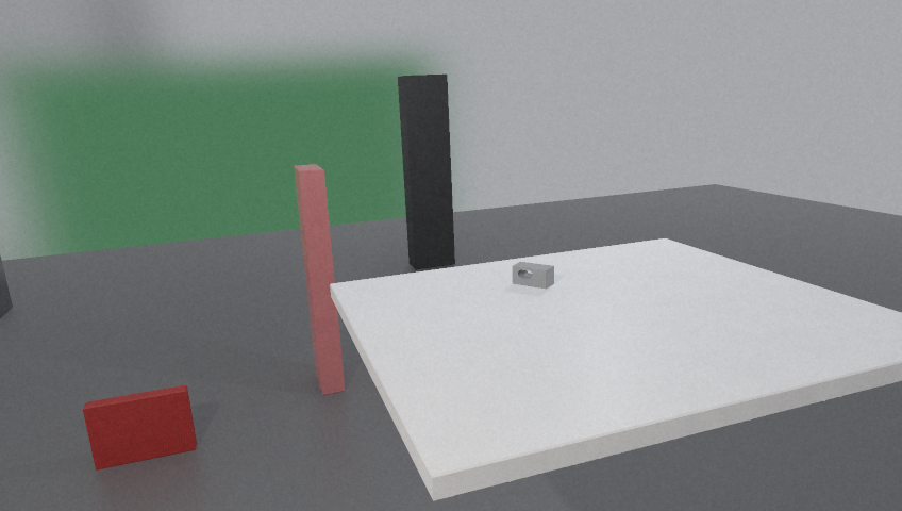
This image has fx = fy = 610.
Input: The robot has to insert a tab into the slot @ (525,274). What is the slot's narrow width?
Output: 1.6 cm
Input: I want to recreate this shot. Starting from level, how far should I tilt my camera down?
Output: 15 degrees
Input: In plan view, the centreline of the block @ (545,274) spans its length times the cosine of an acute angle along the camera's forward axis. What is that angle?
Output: 55 degrees
